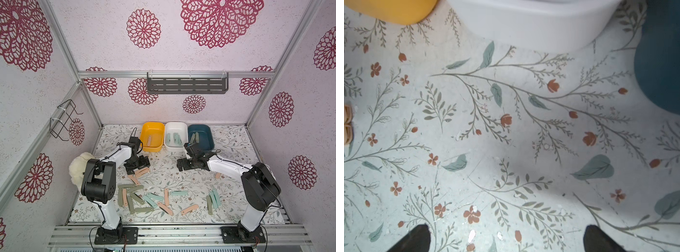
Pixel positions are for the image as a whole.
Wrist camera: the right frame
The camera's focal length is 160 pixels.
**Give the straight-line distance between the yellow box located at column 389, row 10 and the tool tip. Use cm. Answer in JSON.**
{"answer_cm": 22.1}

